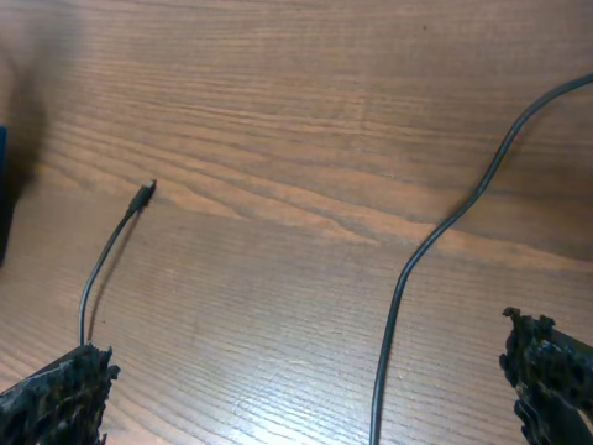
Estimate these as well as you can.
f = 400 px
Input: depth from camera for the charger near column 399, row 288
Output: 10.4 in
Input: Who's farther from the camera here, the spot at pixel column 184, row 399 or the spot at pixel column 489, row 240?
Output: the spot at pixel column 184, row 399
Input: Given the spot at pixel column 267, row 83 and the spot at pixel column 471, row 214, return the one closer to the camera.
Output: the spot at pixel column 471, row 214
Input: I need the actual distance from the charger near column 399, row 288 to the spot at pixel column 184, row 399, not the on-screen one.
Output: 7.0 in
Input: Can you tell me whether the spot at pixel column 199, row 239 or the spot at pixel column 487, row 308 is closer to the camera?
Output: the spot at pixel column 487, row 308
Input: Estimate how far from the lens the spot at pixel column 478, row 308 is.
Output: 9.8 in
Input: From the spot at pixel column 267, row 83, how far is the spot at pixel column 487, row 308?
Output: 9.3 in
